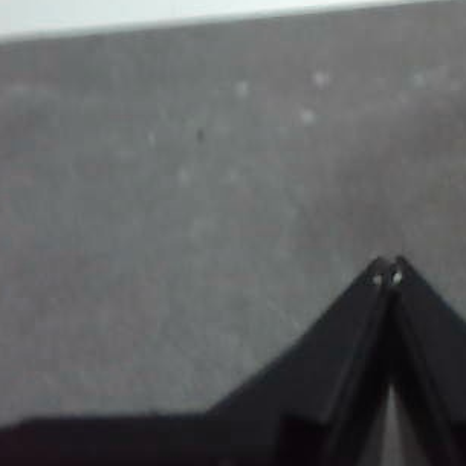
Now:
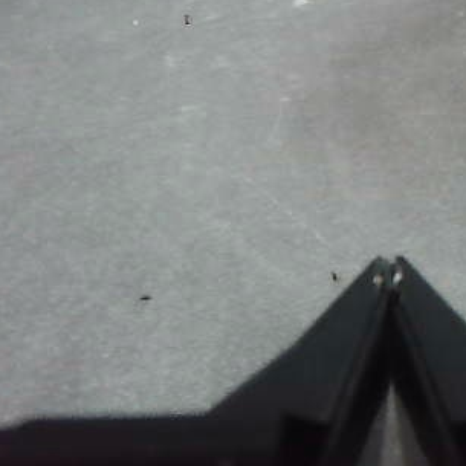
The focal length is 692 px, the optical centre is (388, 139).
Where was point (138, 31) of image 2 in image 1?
[154, 146]
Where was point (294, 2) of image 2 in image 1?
[302, 117]
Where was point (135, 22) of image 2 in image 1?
[151, 137]
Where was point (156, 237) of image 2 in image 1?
[167, 352]
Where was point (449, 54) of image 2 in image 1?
[450, 166]
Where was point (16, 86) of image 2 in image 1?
[36, 201]
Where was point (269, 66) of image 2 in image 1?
[278, 180]
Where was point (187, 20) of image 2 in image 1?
[200, 136]
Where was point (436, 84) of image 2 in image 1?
[437, 197]
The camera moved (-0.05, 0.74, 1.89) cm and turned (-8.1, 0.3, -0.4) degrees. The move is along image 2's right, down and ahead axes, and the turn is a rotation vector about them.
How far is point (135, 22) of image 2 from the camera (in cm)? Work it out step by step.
Same point in image 1: (151, 137)
Lens distortion: small
With the camera's turn undone = (151, 137) rotated by (8.1, -0.3, 0.4) degrees = (145, 37)
Disparity in y = 37 - 22 = 15 px
Pixels from centre = 37 - 139 = -102 px
Depth = (focal length * move down - pixels from centre * move ahead) / disparity = (692 * 0.74 - (-102) * 1.89) / 15 = (512.08 - (-192.78)) / 15 = 704.86 / 15 = 47.0 cm
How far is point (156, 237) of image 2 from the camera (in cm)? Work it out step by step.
Same point in image 1: (167, 352)
Lens distortion: small
With the camera's turn undone = (167, 352) rotated by (8.1, -0.3, 0.4) degrees = (169, 247)
Disparity in x = 169 - 156 = 13 px
Pixels from centre = 169 - 388 = -219 px
Depth = (focal length * move right - pixels from centre * move ahead) / disparity = (692 * (-0.05) - (-219) * 1.89) / 13 = (-34.6 - (-413.91)) / 13 = 379.31 / 13 = 29.2 cm
